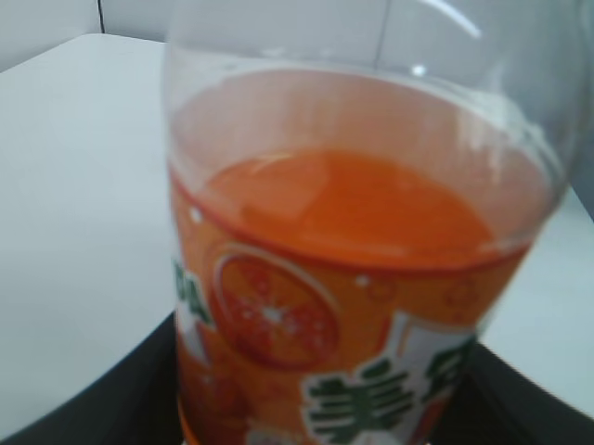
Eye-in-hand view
(1) Say which is more distant from the camera: the surface at column 157, row 93 or the surface at column 15, row 200.
Solution: the surface at column 157, row 93
(2) Let me know the depth of the surface at column 552, row 378. (in centimetres) Round it.
Solution: The camera is 23 cm from the surface at column 552, row 378.
(3) I'm wondering how far the surface at column 157, row 93 is from the surface at column 552, row 378. (in centimetres) Round it.
Solution: Approximately 43 cm.
(4) How far is the surface at column 468, row 384 from where the picture was taken? (in centimetres) Round it.
Solution: Roughly 9 cm from the viewpoint.
(5) Can you measure the surface at column 562, row 200 to the surface at column 145, row 90? (in centimetres) Round it.
Solution: The distance is about 42 cm.
(6) What is the distance between the camera and the surface at column 145, row 90? (in centimetres) Round it.
Solution: Approximately 50 cm.
(7) Which is nearest the camera out of the surface at column 562, row 200 and the surface at column 523, row 322?
Solution: The surface at column 523, row 322 is nearer the lens.
